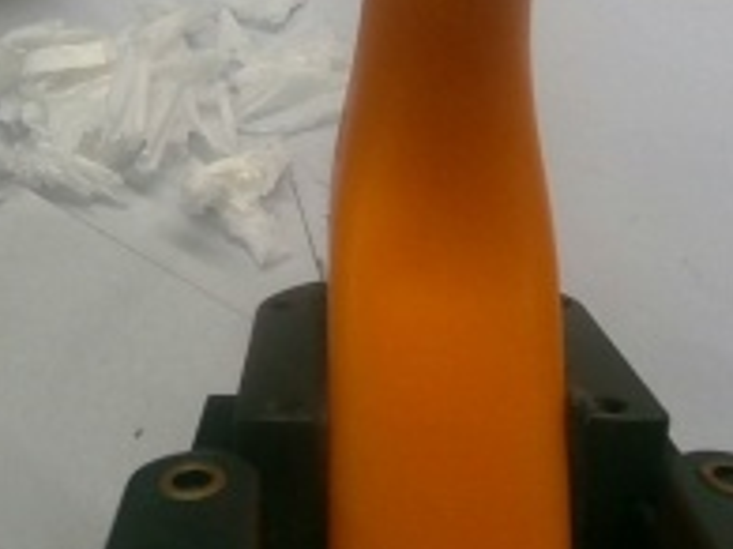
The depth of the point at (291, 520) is 8 cm.
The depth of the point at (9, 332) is 25 cm.
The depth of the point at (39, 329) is 25 cm.
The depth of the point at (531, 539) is 7 cm.
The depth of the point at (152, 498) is 7 cm.
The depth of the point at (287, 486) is 8 cm.
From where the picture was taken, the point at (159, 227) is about 28 cm away.
